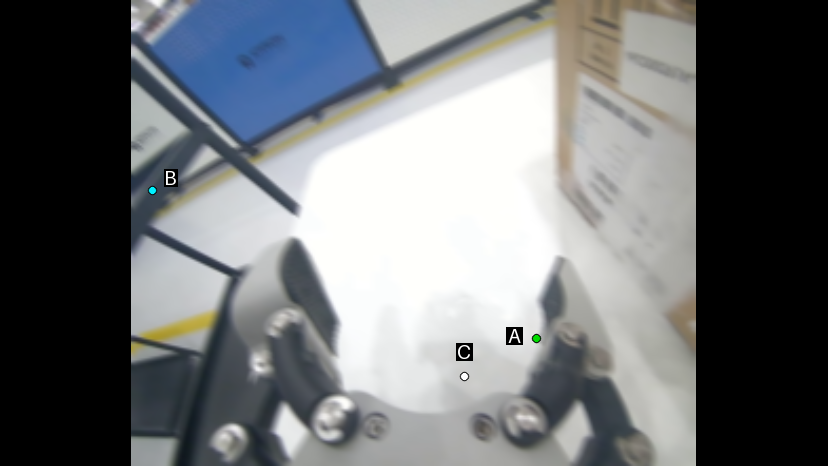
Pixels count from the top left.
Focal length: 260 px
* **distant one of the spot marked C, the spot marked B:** The spot marked B.
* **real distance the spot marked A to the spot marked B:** 48 centimetres.
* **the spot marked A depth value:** 15 centimetres.
